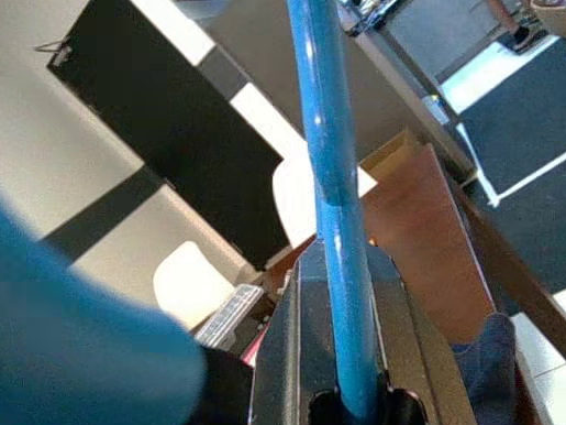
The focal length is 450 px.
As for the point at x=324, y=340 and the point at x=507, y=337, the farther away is the point at x=507, y=337.
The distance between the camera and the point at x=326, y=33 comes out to 5.9 cm.
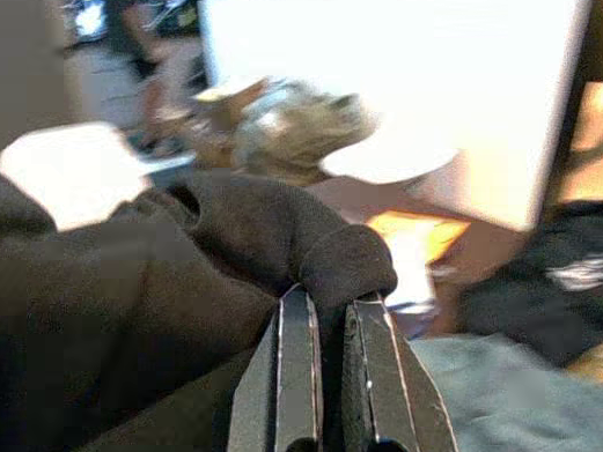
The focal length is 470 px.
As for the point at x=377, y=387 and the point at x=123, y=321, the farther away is the point at x=123, y=321.
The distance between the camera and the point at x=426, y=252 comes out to 57.6 cm.
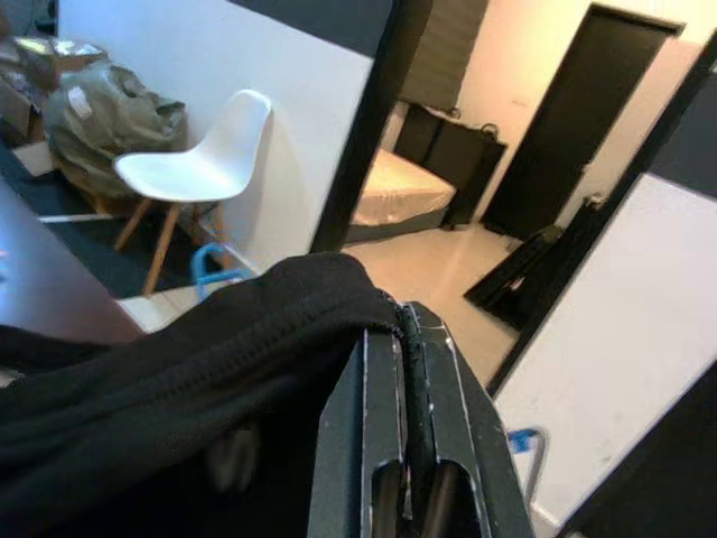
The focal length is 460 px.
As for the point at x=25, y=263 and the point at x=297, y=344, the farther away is the point at x=25, y=263.
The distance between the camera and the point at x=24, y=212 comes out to 65.5 cm.
